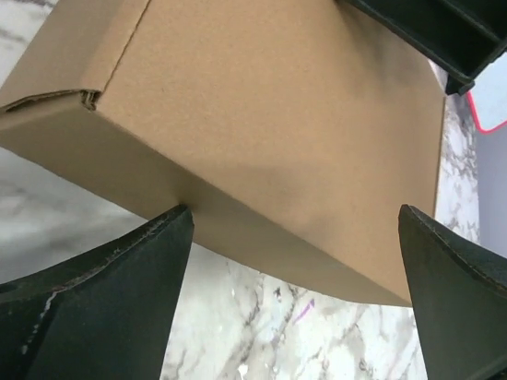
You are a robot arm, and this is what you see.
Question: The box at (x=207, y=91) is on the left or the right of the end effector?
Answer: left

Question: Determine the axial distance between the fingertips and the box. Measure in centimeters. Leave out the unit.
Answer: 1.6

